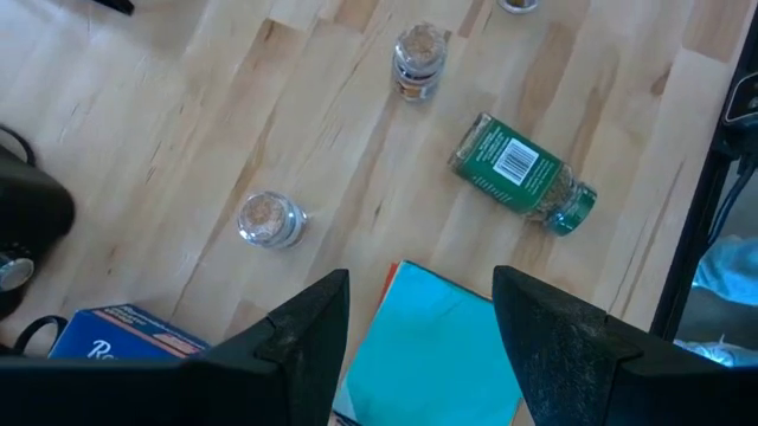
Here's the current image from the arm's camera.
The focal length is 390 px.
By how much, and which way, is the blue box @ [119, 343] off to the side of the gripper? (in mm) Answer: Left by 184 mm.
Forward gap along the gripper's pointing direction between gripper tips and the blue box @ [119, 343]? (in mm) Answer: About 110 mm.
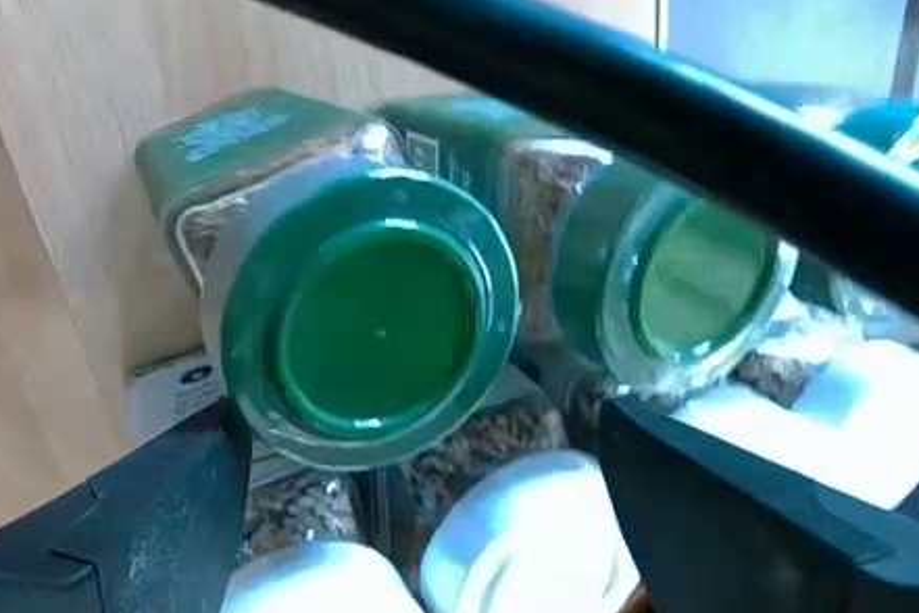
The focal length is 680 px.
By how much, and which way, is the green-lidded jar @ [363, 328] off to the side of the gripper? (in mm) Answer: Left by 11 mm.
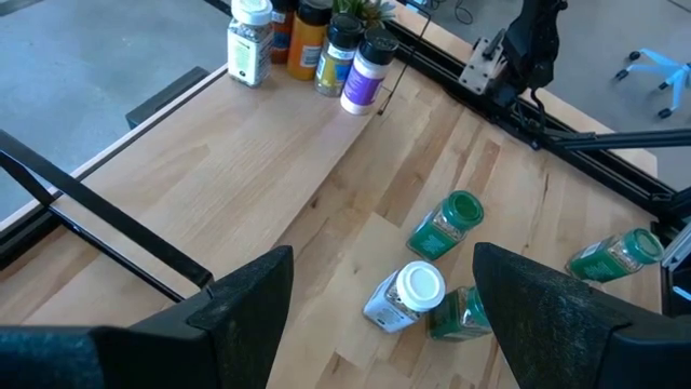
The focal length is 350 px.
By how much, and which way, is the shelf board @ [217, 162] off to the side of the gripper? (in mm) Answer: Left by 160 mm.
